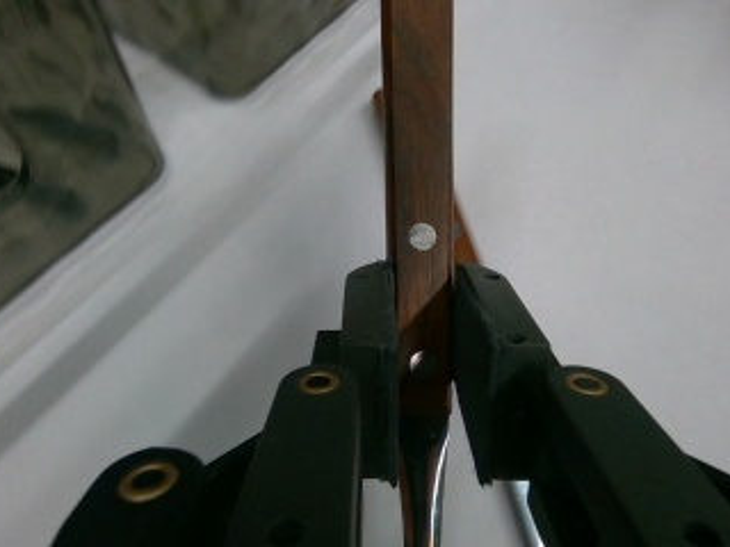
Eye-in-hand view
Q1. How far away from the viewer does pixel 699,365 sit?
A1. Roughly 14.6 centimeters from the viewpoint.

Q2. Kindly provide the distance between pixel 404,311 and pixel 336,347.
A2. About 1.7 centimeters apart.

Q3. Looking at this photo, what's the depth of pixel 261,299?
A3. About 14.7 centimeters.

